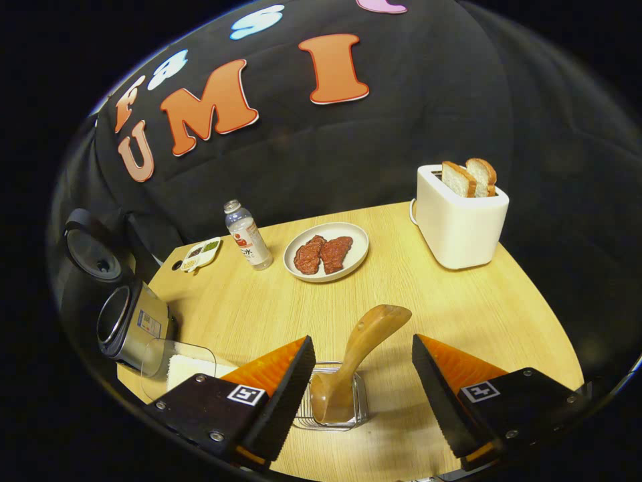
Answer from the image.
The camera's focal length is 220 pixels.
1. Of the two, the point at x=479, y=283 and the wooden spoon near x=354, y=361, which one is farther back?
the point at x=479, y=283
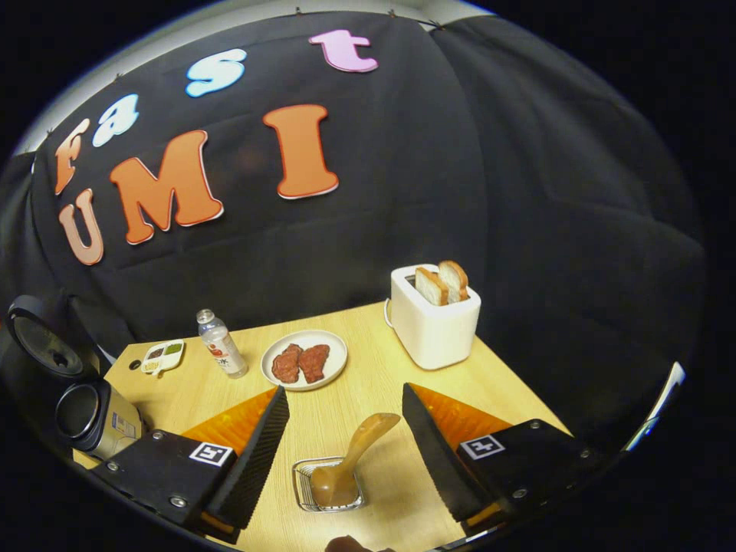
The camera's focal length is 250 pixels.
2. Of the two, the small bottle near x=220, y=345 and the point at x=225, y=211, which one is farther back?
the point at x=225, y=211
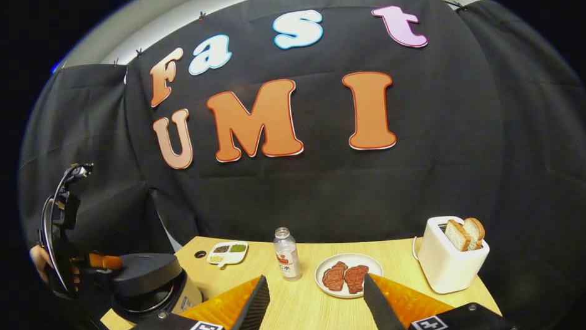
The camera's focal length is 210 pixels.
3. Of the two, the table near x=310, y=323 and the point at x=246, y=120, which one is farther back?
the point at x=246, y=120
